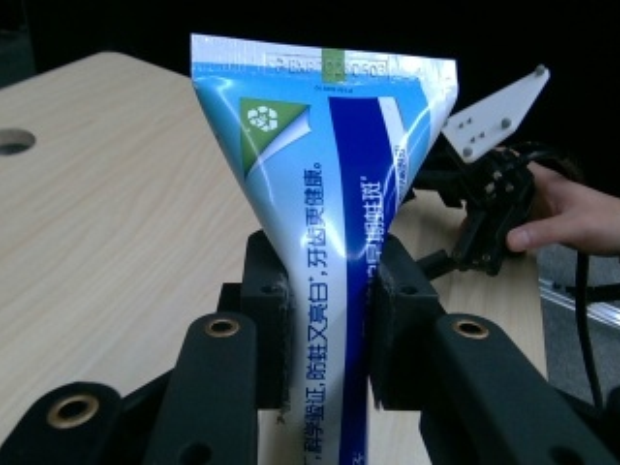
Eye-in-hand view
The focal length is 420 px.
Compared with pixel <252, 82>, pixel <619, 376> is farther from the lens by 127.2 centimetres.
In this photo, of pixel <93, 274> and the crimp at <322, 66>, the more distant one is pixel <93, 274>.
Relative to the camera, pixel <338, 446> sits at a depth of 8.9 centimetres.
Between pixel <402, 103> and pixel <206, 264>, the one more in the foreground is pixel <402, 103>.
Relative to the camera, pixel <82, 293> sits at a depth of 28.6 centimetres.
